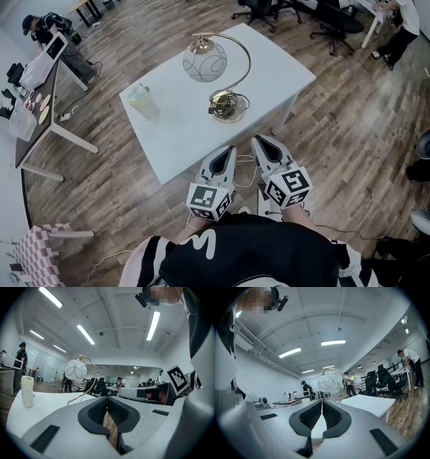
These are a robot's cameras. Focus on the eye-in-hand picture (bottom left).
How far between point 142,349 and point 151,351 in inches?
23.44

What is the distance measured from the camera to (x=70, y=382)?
236.5 centimetres

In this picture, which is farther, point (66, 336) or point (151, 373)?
point (151, 373)

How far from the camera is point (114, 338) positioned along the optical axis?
7.792ft

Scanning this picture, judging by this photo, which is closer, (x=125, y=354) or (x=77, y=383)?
(x=77, y=383)

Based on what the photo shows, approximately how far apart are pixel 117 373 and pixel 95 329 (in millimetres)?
4023

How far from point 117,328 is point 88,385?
2.289 m

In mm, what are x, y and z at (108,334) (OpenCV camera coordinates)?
(78, -2062, 2422)

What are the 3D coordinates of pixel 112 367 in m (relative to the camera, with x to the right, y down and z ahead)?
(0.487, -0.497, 5.140)

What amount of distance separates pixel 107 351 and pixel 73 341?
9.061 feet

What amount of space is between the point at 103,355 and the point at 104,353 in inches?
6.88

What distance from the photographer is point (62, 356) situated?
365.0 centimetres

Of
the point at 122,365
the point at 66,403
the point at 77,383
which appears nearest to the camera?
the point at 66,403

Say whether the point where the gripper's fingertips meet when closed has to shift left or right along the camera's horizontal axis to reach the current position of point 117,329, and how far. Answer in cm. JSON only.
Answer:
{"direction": "right", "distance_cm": 47.9}

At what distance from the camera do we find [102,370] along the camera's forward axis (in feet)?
17.740

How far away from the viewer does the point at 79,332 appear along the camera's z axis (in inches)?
93.67

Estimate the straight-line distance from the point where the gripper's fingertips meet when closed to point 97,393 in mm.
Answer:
2443

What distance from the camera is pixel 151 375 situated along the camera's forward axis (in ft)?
11.097

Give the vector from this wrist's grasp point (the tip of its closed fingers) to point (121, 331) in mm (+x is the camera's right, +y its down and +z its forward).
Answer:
(651, -1985, 1888)

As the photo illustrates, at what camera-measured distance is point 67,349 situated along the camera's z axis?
13.189 feet

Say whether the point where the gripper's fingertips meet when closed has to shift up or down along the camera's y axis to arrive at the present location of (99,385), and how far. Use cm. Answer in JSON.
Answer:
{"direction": "down", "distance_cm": 55.9}

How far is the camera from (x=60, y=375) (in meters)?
3.681

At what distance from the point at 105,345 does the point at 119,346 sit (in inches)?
39.73

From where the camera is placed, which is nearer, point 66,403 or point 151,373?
point 66,403

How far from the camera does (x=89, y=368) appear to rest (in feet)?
19.004

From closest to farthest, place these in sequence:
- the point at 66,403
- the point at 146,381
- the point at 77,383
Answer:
the point at 66,403 < the point at 77,383 < the point at 146,381

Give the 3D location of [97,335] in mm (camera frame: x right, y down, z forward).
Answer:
(-567, -2143, 2581)
